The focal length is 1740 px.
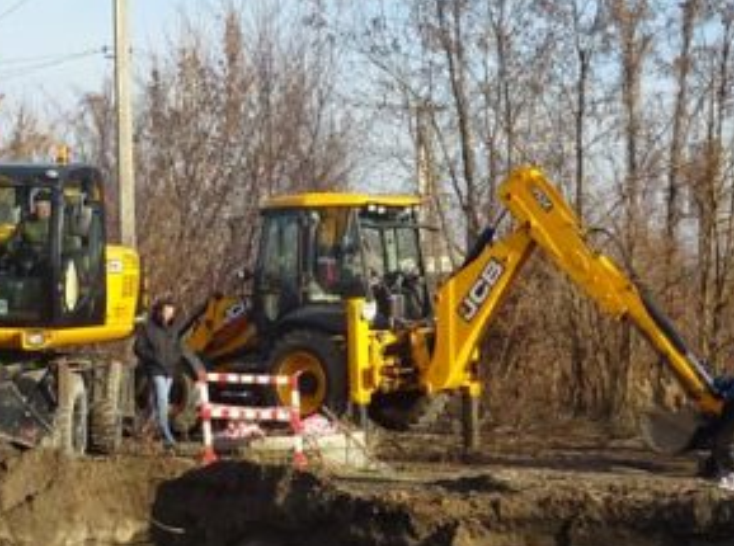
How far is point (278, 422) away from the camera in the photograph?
18.3m

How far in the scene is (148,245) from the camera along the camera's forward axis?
30.8 meters

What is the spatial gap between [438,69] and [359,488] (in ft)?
40.5

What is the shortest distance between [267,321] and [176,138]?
13660 mm

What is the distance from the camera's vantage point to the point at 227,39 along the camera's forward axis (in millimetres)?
35344

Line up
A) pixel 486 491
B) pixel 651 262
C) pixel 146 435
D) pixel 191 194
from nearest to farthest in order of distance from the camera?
pixel 486 491, pixel 146 435, pixel 651 262, pixel 191 194

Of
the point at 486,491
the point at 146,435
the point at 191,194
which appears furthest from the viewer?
the point at 191,194

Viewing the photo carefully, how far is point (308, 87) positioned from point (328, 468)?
20345mm

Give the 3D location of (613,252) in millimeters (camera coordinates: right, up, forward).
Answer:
(3124, 257, 22400)

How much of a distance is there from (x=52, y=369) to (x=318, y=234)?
623cm

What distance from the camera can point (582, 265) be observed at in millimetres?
17789

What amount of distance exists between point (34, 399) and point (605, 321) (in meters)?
9.73

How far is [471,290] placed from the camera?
18.7m

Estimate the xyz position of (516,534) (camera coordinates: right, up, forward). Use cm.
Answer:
(94, -165, 1104)

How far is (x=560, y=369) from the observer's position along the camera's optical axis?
2253 cm

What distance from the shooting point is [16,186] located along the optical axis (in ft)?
49.4

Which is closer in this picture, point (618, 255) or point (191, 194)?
point (618, 255)

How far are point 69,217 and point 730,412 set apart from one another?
5992 mm

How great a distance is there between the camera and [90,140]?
1490 inches

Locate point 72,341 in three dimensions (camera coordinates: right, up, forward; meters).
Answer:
(-2.58, -0.60, 15.10)

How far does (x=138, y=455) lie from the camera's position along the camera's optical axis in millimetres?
15380

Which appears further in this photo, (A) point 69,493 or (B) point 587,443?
(B) point 587,443

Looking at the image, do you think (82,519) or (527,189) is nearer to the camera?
(82,519)
